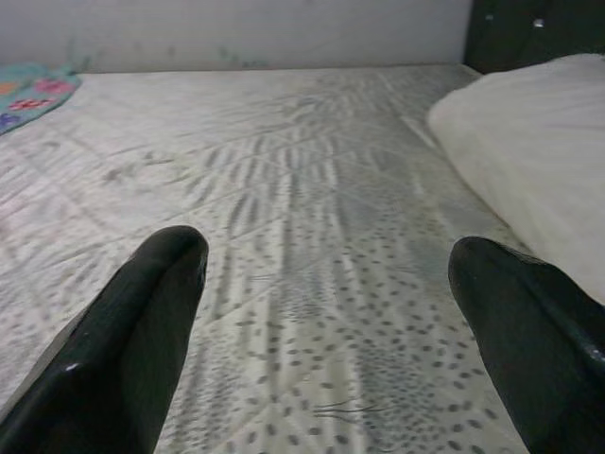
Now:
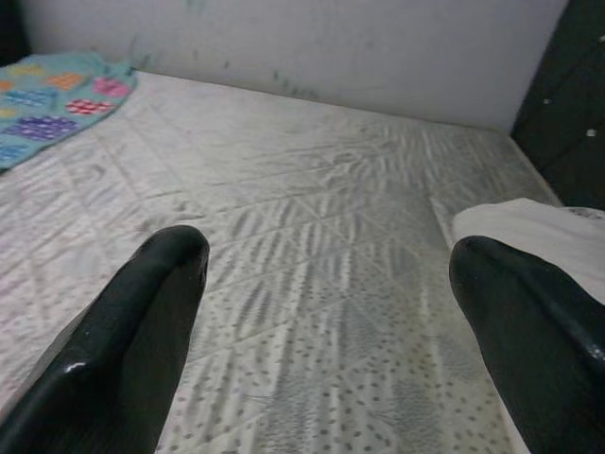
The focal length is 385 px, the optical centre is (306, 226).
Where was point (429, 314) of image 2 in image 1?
[425, 192]
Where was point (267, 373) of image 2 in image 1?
[270, 256]
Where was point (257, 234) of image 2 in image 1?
[232, 162]
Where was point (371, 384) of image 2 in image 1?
[383, 246]
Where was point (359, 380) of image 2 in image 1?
[369, 246]
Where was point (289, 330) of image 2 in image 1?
[285, 222]
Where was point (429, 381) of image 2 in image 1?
[441, 238]
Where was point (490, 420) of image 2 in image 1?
hidden
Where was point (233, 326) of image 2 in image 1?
[225, 229]
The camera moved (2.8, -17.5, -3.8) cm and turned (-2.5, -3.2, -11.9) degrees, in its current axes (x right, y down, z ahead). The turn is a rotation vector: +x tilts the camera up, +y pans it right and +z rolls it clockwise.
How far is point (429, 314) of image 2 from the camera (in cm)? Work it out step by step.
Same point in image 1: (425, 192)
Lens distortion: small
Corrected for the turn = (425, 192) rotated by (2.5, 3.2, 11.9) degrees = (456, 202)
Disparity in y = 202 - 314 = -112 px
Pixels from centre = 202 - 226 = -24 px
Depth = (focal length * move down - pixels from centre * move ahead) / disparity = (385 * (-17.5) - (-24) * (-3.8)) / (-112) = (-6737.5 - 91.2) / (-112) = -6828.7 / (-112) = 61.0 cm
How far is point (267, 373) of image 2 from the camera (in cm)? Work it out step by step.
Same point in image 1: (270, 256)
Lens distortion: small
Corrected for the turn = (270, 256) rotated by (2.5, 3.2, 11.9) degrees = (288, 233)
Disparity in y = 233 - 373 = -140 px
Pixels from centre = 233 - 226 = 7 px
Depth = (focal length * move down - pixels from centre * move ahead) / disparity = (385 * (-17.5) - 7 * (-3.8)) / (-140) = (-6737.5 - (-26.6)) / (-140) = -6710.9 / (-140) = 47.9 cm
